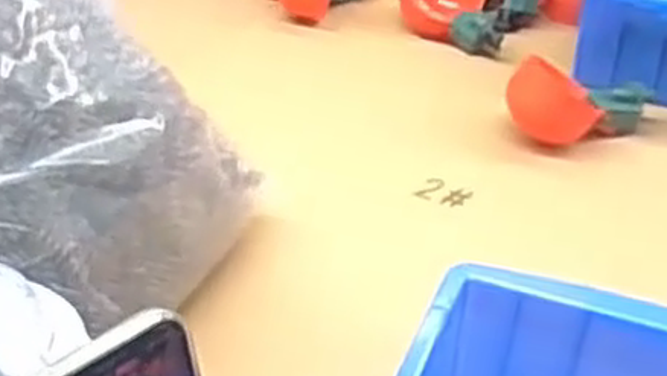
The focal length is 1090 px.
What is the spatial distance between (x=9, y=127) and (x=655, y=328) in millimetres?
297

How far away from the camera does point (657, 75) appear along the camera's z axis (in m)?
0.82

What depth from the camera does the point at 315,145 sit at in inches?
29.24

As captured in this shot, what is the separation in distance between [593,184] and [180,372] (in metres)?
0.41

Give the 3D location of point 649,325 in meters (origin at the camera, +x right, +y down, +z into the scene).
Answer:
(0.132, 0.059, 0.484)

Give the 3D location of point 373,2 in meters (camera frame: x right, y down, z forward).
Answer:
(0.031, -0.157, 0.961)

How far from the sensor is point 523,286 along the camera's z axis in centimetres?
49.9

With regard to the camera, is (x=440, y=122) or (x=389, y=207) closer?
(x=389, y=207)

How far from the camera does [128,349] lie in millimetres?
380

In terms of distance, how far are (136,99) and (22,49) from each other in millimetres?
67

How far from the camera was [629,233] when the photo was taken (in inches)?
27.44

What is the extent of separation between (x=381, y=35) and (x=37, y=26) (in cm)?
44.9

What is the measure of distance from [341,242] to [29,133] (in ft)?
0.77

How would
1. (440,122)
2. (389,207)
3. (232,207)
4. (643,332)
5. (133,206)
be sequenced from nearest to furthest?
(643,332) → (133,206) → (232,207) → (389,207) → (440,122)

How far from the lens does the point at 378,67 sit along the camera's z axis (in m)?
0.86

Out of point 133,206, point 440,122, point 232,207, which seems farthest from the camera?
point 440,122

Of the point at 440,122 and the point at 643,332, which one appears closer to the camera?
the point at 643,332

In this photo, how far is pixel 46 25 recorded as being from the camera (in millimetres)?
515

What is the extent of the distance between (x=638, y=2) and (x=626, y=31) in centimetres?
2.0

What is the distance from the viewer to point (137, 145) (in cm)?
53.9

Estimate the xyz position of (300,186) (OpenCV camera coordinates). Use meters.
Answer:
(-0.022, -0.001, 0.702)

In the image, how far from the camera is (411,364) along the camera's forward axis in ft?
1.50

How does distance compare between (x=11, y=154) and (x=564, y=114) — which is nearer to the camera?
(x=11, y=154)
